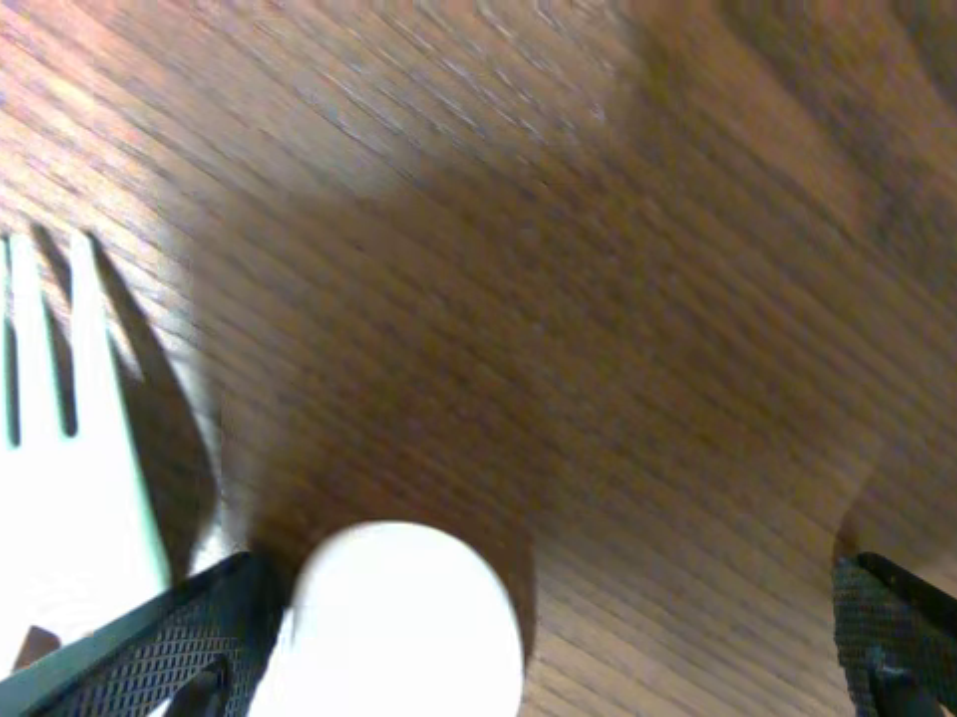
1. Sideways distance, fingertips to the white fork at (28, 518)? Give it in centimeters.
6.4cm to the left
